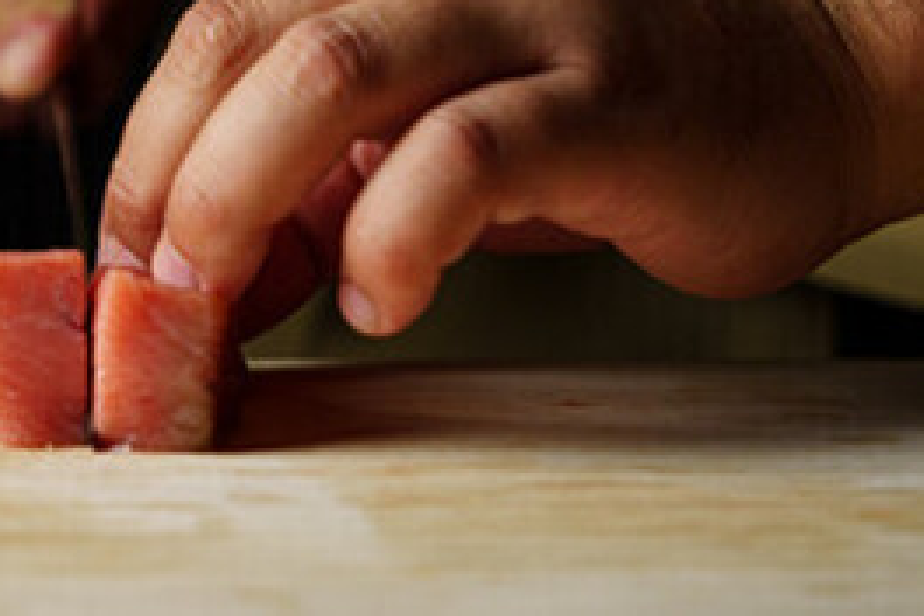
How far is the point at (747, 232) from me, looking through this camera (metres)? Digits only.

0.534

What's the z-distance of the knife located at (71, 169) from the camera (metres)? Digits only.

0.624

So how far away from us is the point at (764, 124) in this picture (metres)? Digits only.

0.527

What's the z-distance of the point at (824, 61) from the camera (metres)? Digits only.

0.536

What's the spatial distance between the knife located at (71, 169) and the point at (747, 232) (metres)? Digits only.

0.147

